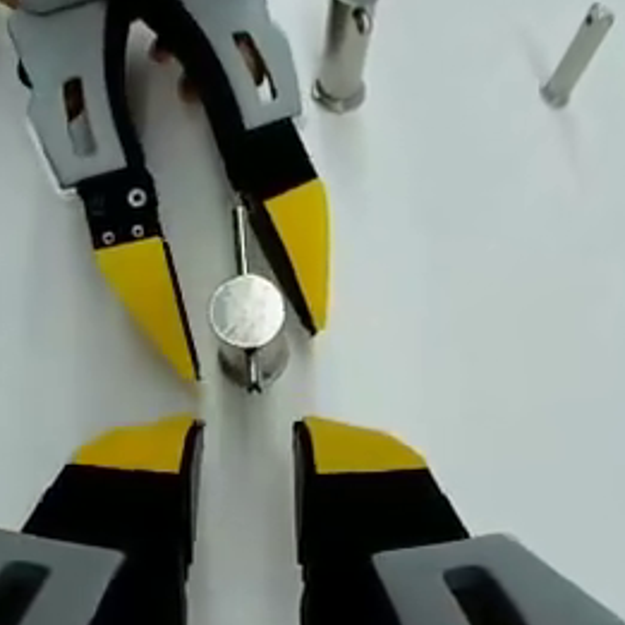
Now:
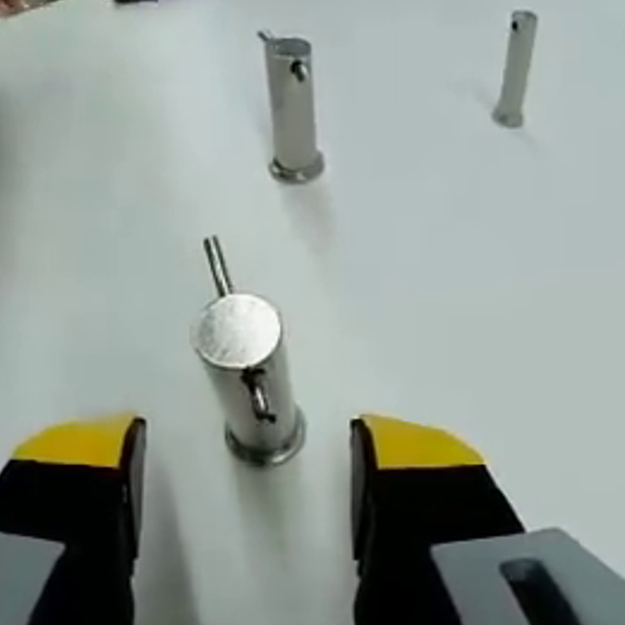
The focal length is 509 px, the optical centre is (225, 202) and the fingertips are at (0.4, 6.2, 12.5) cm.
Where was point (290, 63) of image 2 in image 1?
[353, 8]
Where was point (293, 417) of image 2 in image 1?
[280, 353]
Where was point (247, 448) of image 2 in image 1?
[235, 372]
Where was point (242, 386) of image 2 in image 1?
[241, 351]
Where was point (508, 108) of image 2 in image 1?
[558, 87]
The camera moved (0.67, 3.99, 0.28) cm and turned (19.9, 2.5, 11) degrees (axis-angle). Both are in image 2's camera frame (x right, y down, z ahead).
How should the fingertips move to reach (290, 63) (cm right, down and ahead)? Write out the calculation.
Same point in image 1: (353, 8)
Lens distortion: too large to triangulate
Depth by eye ≈ 19.3 cm
Right of the camera ≈ 2.5 cm
Down from the camera ≈ -5.5 cm
Offset = (right, down, depth) − fingertips = (2.5, -5.5, 19.3) − (0.4, 6.2, 12.5) = (2.1, -11.7, 6.8) cm
Between the fingers? no
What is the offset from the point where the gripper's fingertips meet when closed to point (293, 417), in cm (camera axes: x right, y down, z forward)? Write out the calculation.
Same point in image 1: (280, 353)
Lens distortion: large, but it has little effect on this depth
With the camera's turn undone = (280, 353) rotated by (-19.9, -2.5, -11) degrees = (317, 560)
Disparity in y = 560 − 417 = 143 px
Pixels from centre = 560 − 202 = 358 px
Depth = (focal length × move down − pixels from centre × move ahead) / disparity = (509 × 3.99 − 358 × 0.28) / 143 = (2030.91 − 100.24) / 143 = 1930.67 / 143 = 13.5 cm
Right of the camera ≈ 1.9 cm
Down from the camera ≈ 6.1 cm
Offset = (right, down, depth) − fingertips = (1.9, 6.1, 13.5) − (0.4, 6.2, 12.5) = (1.5, -0.1, 1.0) cm
Between the fingers? maybe
